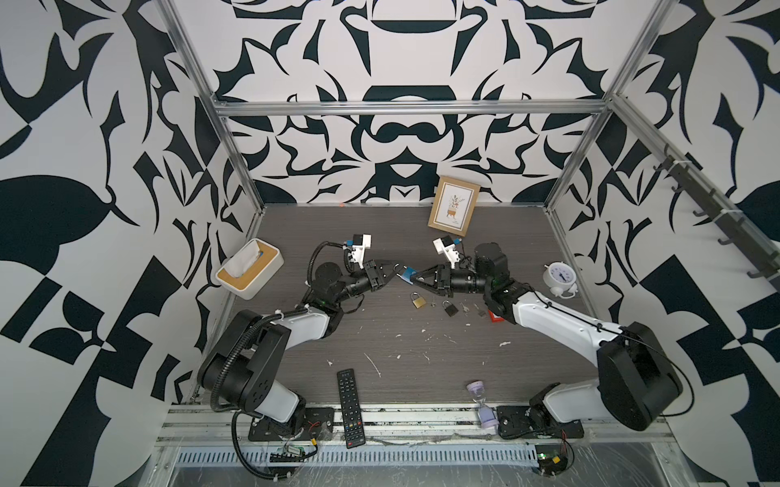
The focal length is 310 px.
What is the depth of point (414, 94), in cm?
95.0
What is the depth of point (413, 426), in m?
0.760
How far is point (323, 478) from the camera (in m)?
0.685
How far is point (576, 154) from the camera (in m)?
1.086
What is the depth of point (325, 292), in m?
0.647
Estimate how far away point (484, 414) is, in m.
0.754
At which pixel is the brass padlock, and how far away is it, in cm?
(419, 302), 97.5 cm
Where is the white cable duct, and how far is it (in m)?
(207, 456), 0.713 m
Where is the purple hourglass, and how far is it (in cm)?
(486, 412), 75.6 cm
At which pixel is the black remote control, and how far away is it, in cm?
(352, 421), 74.8 cm
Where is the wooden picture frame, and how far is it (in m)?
(454, 203), 1.117 m
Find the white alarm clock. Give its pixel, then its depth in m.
(560, 278), 1.001 m
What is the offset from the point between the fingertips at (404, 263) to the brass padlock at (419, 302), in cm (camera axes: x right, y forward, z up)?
5.8, 19.5, -14.0
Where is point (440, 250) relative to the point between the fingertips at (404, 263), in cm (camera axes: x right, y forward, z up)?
9.2, -1.1, 3.3
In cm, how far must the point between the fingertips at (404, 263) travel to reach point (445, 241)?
11.8
